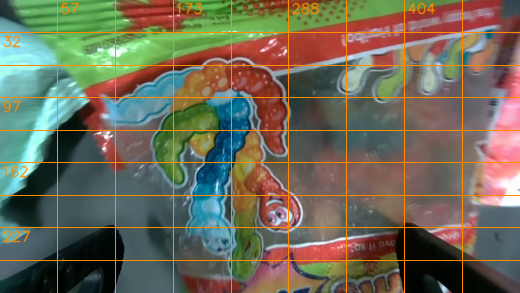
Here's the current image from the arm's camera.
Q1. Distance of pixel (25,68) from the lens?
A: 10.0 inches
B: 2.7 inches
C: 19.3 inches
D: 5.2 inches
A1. B: 2.7 inches

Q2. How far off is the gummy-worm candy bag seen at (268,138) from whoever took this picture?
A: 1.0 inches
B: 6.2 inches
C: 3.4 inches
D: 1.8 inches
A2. C: 3.4 inches

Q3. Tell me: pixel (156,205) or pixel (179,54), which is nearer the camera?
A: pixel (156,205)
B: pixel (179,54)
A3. B: pixel (179,54)

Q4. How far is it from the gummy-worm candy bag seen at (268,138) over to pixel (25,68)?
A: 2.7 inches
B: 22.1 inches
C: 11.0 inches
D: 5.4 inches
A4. A: 2.7 inches

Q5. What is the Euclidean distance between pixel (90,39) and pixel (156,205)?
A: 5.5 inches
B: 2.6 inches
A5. B: 2.6 inches

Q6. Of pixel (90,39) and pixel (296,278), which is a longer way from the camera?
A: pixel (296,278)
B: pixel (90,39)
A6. A: pixel (296,278)

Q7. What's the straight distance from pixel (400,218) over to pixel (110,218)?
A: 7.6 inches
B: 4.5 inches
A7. B: 4.5 inches

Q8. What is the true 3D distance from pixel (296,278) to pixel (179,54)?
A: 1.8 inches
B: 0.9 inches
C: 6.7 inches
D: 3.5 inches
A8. D: 3.5 inches

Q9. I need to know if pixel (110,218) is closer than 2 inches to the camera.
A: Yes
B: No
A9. B: No

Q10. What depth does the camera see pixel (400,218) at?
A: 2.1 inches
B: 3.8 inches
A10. B: 3.8 inches

